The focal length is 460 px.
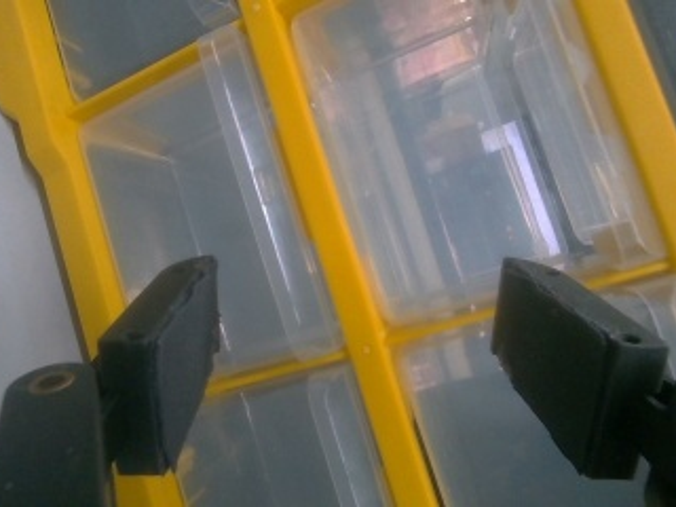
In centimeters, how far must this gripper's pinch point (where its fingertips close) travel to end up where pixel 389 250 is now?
4.7

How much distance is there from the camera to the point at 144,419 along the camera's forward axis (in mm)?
67

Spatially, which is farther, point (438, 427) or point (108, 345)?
point (438, 427)

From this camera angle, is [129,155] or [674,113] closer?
[674,113]

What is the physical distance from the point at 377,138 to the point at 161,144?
8.4 centimetres

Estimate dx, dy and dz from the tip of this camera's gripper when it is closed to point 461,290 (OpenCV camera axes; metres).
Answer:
(0.037, 0.005, 0.038)

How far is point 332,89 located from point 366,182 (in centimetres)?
3.6

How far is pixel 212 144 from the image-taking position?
6.73 inches

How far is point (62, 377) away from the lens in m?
0.063

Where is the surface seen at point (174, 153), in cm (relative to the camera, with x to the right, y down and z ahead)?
(-6.4, -3.9, 17.5)

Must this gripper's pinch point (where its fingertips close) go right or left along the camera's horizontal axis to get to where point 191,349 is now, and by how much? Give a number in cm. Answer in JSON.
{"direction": "left", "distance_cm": 2.9}

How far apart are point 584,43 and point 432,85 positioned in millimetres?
44

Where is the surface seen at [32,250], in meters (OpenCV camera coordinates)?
(-0.119, -0.001, 0.173)

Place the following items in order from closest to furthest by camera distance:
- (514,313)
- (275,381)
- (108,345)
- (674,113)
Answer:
(108,345), (514,313), (674,113), (275,381)

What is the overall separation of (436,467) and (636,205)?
0.328 ft

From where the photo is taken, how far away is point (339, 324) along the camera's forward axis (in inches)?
5.97

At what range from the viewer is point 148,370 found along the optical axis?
0.215 ft

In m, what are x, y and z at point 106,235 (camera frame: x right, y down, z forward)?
(-0.093, -0.007, 0.179)

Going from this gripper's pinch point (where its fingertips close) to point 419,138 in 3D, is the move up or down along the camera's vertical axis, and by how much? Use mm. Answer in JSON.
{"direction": "up", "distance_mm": 45}

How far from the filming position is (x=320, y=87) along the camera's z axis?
0.163 m

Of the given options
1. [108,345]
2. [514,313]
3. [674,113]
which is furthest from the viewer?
[674,113]

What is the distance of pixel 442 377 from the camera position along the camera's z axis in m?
0.152

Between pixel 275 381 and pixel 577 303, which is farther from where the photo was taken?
pixel 275 381

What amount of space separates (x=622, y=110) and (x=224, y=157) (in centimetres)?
12.7

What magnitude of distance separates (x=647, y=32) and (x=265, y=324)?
14.9 cm

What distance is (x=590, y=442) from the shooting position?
7.2 centimetres

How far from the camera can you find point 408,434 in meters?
0.148
